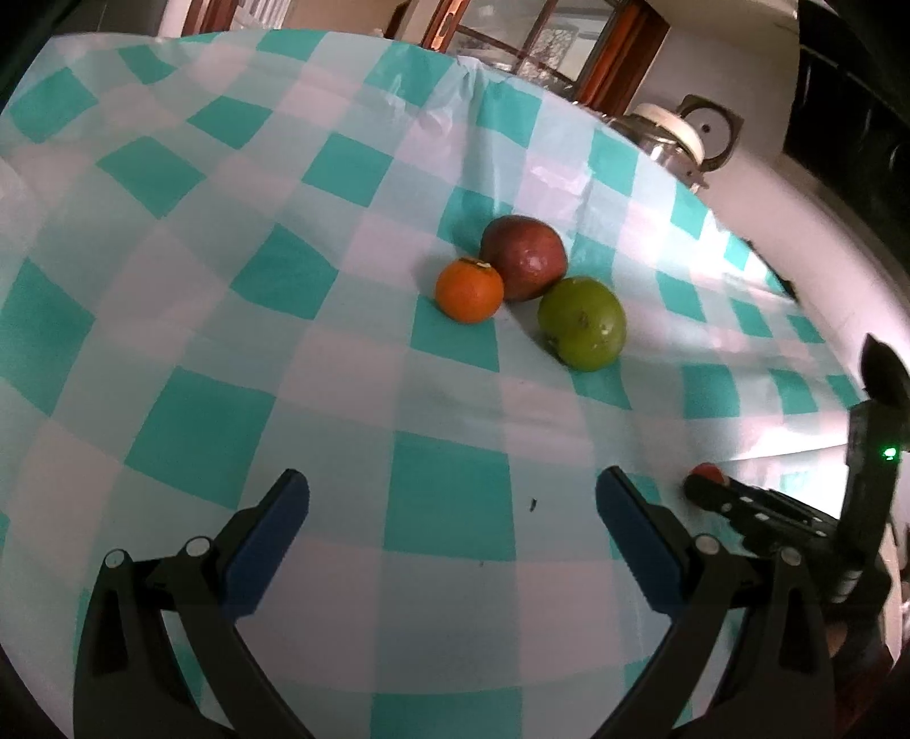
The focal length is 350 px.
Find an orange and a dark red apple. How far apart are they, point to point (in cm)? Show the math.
Orange: pixel (469, 286), depth: about 21.0 cm
Dark red apple: pixel (522, 247), depth: about 21.7 cm
Gap in the image plane: about 4.7 cm
Depth gap = 21.7 - 21.0 = 0.7 cm
Total distance = sqrt(gap in the image plane^2 + depth gap^2) = sqrt(4.7^2 + 0.7^2) = 4.8 cm
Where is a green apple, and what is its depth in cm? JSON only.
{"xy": [579, 316], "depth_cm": 21.1}
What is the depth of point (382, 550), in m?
0.12
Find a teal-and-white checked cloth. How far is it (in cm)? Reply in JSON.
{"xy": [232, 221], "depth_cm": 15.6}
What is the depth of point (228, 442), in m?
0.12
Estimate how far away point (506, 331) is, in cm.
24.3
